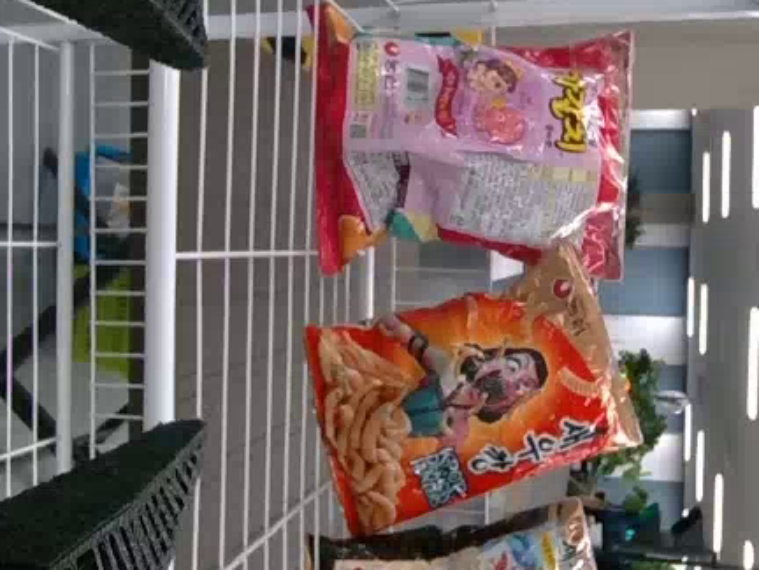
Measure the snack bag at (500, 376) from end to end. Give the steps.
Physical size ~ 20.1 cm
Edge pixels: (324, 435), (609, 341)
Apparent size = sqrt((609 - 324)**2 + (435 - 341)**2) = 300 px
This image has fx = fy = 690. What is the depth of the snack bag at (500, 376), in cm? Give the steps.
Depth = focal length * physical size / apparent size = 690 * 20.1 / 300 = 46.2 cm
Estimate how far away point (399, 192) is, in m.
0.457
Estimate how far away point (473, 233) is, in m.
0.463
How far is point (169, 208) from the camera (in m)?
0.292
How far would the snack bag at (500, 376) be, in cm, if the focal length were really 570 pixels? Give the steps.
Depth = focal length * physical size / apparent size = 570 * 20.1 / 300 = 38.2 cm
